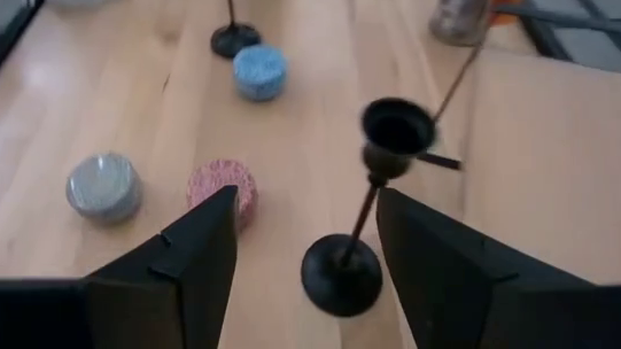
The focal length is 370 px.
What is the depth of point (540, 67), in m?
0.26
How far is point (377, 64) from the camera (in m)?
0.48
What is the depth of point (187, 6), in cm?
56.4
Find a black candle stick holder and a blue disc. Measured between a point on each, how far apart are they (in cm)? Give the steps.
Black candle stick holder: pixel (341, 266), depth ≈ 31.0 cm
Blue disc: pixel (259, 62), depth ≈ 43.0 cm
Gap in the image plane ≈ 20.8 cm
Depth gap = 43.0 - 31.0 = 12.0 cm
Total distance = sqrt(gap in the image plane^2 + depth gap^2) = sqrt(20.8^2 + 12.0^2) = 24.0 cm
